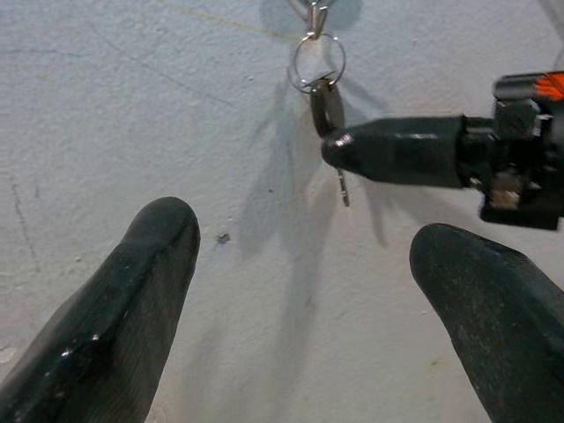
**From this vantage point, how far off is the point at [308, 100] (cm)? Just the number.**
21

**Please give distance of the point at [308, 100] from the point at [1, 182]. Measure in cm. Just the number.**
17

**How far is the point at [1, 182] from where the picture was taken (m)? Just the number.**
0.18

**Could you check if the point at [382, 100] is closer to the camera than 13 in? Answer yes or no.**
yes

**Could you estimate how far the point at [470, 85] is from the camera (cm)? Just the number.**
23

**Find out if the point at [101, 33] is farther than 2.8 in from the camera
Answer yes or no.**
yes

